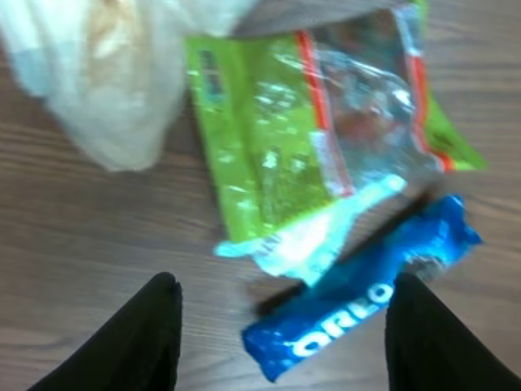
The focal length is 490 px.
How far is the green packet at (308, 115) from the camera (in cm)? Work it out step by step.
Actual size ≈ 15.9 cm
Endpoints: (204, 144), (426, 84)
Size in pixels = √((426 - 204)² + (144 - 84)²) = 230 px
Distance = focal length · actual size / size in pixels = 490 · 15.9 / 230 = 33.9 cm
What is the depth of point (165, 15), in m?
0.31
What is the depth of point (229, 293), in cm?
38.5
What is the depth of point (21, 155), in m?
0.36
